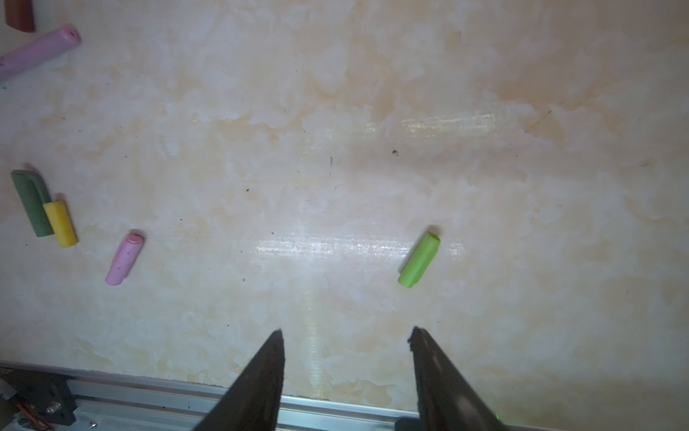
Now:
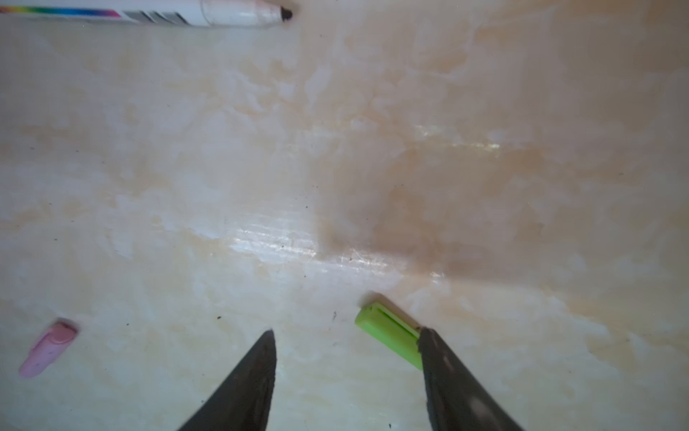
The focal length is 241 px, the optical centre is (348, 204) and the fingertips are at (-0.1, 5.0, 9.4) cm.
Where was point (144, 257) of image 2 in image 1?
[189, 152]
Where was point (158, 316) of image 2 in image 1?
[202, 204]
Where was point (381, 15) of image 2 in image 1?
out of view
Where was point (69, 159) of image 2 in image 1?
[132, 85]
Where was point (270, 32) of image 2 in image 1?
out of view
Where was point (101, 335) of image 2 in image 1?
[162, 237]
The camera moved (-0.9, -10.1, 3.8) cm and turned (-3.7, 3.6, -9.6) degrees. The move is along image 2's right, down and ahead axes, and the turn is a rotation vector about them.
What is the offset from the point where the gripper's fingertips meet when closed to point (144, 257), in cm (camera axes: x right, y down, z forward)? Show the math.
Match in image 1: (189, 152)
Lens distortion: small
Without the rotation = (189, 152) rotated by (3.7, -3.6, 9.6) degrees = (176, 104)
Disparity in y = 104 - 257 = -153 px
Pixels from centre = 104 - 204 = -100 px
Depth = (focal length · move down - pixels from centre · move ahead) / disparity = (241 · (-10.1) - (-100) · 3.8) / (-153) = (-2434.1 - (-380)) / (-153) = -2054.1 / (-153) = 13.4 cm
Right of the camera ≈ -11.4 cm
Down from the camera ≈ 2.8 cm
From the fingertips = (right, down, depth) - fingertips = (-11.4, 2.8, 13.4) - (-0.1, 5.0, 9.4) = (-11.3, -2.2, 4.0) cm
If I closed now, would that point be between the fingertips? no
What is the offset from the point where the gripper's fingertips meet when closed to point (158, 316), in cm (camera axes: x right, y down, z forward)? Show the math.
Match in image 1: (202, 204)
Lens distortion: small
Without the rotation = (202, 204) rotated by (3.7, -3.6, 9.6) degrees = (183, 161)
Disparity in y = 161 - 316 = -155 px
Pixels from centre = 161 - 204 = -43 px
Depth = (focal length · move down - pixels from centre · move ahead) / disparity = (241 · (-10.1) - (-43) · 3.8) / (-155) = (-2434.1 - (-163.4)) / (-155) = -2270.7 / (-155) = 14.6 cm
Right of the camera ≈ -11.6 cm
Down from the camera ≈ 6.4 cm
From the fingertips = (right, down, depth) - fingertips = (-11.6, 6.4, 14.6) - (-0.1, 5.0, 9.4) = (-11.5, 1.4, 5.2) cm
If I closed now, would that point be between the fingertips? no
